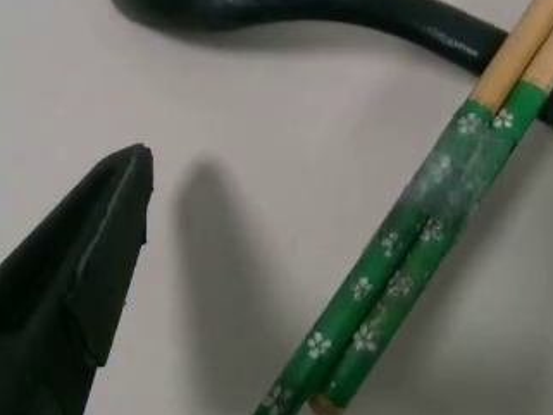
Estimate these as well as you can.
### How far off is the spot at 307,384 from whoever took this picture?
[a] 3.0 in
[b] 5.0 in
b

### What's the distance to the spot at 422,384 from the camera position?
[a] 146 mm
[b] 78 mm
a

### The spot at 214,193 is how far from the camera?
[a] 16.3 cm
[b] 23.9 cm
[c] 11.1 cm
a

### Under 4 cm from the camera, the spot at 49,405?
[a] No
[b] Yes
a

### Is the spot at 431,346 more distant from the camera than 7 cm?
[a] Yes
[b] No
a

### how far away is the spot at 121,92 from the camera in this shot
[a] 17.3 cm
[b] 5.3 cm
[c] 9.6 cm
a

